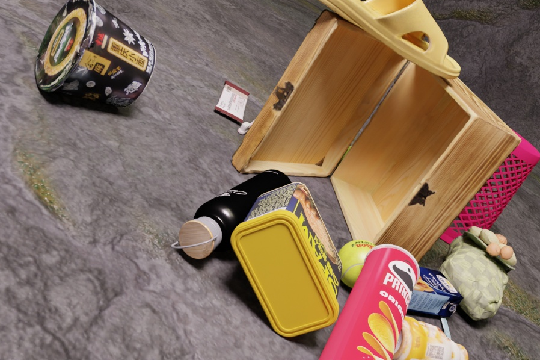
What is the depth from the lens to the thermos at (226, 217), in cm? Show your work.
Edge pixels: (275, 169), (189, 257)
Actual size parallel to the image plane ≈ 15.0 cm
Apparent size = √((275 - 189)² + (257 - 169)²) = 123 px
Focal length ≈ 550 px
Distance from the camera = focal length × actual size / apparent size = 550 × 15.0 / 123 = 67.1 cm
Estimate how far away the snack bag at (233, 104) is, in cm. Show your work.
Edge pixels: (239, 87), (227, 116)
Actual size parallel to the image plane ≈ 5.9 cm
Apparent size = √((239 - 227)² + (116 - 87)²) = 31 px
Distance from the camera = focal length × actual size / apparent size = 550 × 5.9 / 31 = 104.7 cm
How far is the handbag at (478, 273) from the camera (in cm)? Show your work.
Edge pixels: (498, 233), (465, 313)
Actual size parallel to the image plane ≈ 14.0 cm
Apparent size = √((498 - 465)² + (313 - 233)²) = 87 px
Distance from the camera = focal length × actual size / apparent size = 550 × 14.0 / 87 = 88.5 cm
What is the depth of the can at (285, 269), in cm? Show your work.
Edge pixels: (261, 195), (323, 328)
Actual size parallel to the image plane ≈ 16.3 cm
Apparent size = √((323 - 261)² + (328 - 195)²) = 147 px
Distance from the camera = focal length × actual size / apparent size = 550 × 16.3 / 147 = 61.0 cm
